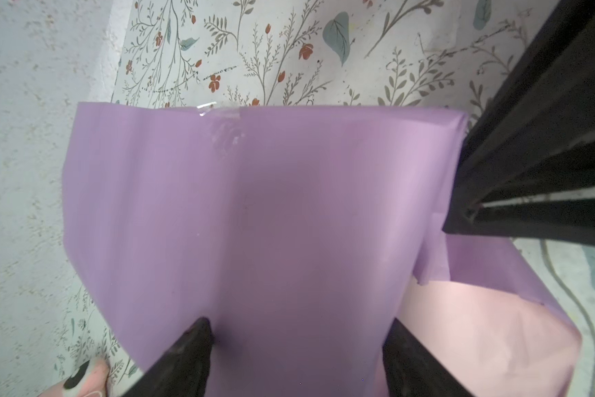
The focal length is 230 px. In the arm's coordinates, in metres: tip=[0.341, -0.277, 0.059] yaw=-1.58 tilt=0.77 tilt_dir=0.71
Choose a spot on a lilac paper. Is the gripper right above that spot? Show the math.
Lilac paper: at (251, 217)
Where the gripper would land: (298, 331)
Offset right in the picture ~ -0.008 m
Offset up in the picture ~ 0.044 m
Picture right, in the arm's axes = (cos(yaw), sin(yaw)) = (cos(-1.58), sin(-1.58)) = (-0.009, -1.000)
Picture up, in the arm's axes = (-sin(yaw), cos(yaw)) = (1.000, -0.009)
Move = offset right * picture right + offset up * picture up = -0.008 * (-0.009, -1.000) + 0.044 * (1.000, -0.009) = (0.044, 0.008) m
Goal = tip + move = (0.341, -0.277) + (0.044, 0.008) = (0.385, -0.269) m
Distance to move = sqrt(0.044**2 + 0.008**2) = 0.045 m
Lined up (within 0.02 m)? 0.045 >= 0.02, so no
